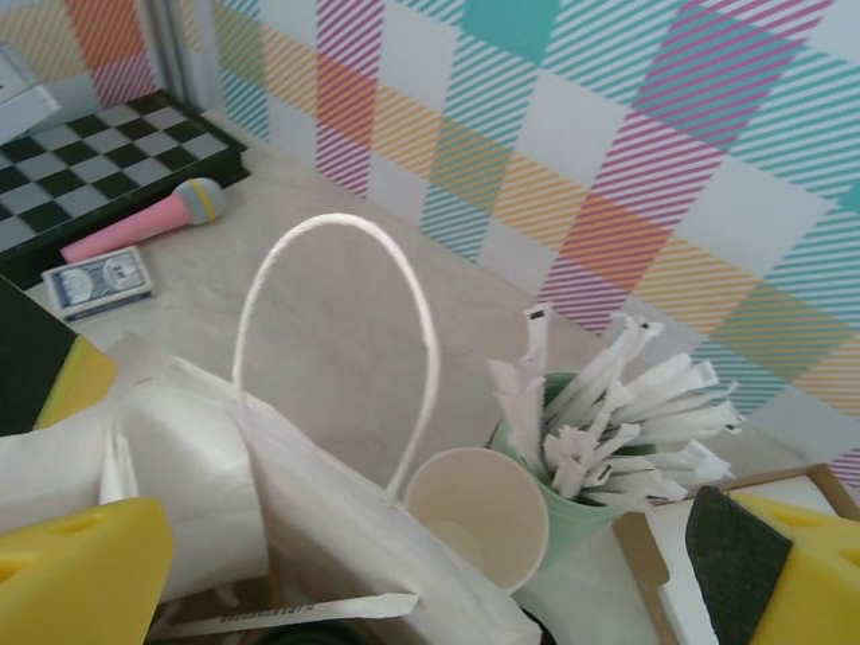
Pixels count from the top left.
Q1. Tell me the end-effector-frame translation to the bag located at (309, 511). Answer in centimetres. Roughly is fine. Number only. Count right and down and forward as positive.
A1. (-6, +14, +13)

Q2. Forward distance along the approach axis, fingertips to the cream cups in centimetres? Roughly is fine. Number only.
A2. 18

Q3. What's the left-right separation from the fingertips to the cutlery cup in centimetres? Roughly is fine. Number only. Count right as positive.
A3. +9

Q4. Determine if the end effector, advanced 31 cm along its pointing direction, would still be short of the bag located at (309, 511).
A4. No

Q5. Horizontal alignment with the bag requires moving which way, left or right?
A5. left

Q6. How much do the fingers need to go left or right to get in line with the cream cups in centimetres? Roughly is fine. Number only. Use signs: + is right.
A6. +3

